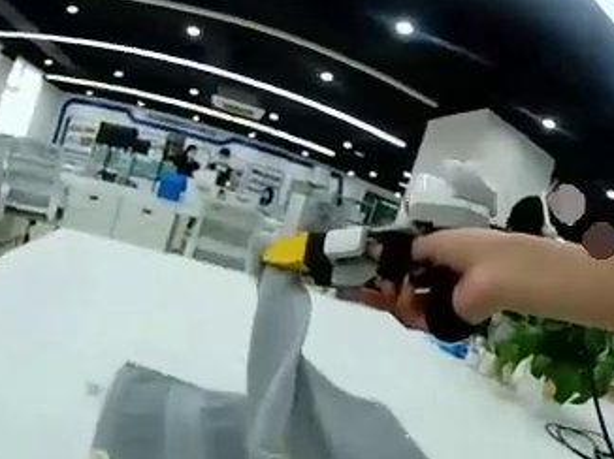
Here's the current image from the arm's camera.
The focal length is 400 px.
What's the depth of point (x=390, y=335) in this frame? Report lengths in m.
The camera is 1.029 m from point (x=390, y=335).

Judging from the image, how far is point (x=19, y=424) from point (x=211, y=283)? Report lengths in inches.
Roughly 27.9 in.

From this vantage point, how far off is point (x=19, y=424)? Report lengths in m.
Looks like 0.237 m.

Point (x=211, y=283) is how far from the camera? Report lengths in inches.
I'd say 37.2 in.

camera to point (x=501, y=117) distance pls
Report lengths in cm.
Somewhere near 372.2 cm.

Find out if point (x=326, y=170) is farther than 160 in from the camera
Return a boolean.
true

